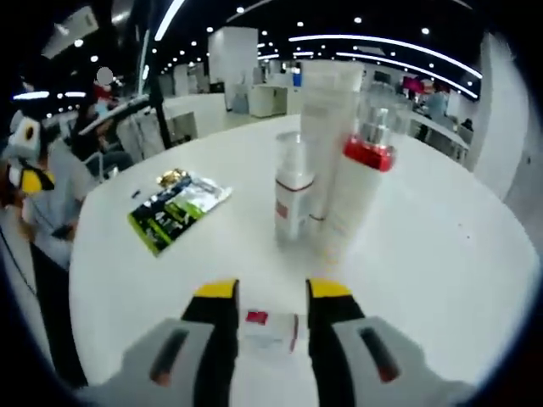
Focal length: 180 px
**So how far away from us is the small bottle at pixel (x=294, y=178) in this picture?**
143 millimetres

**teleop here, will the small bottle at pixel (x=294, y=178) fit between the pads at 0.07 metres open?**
Yep

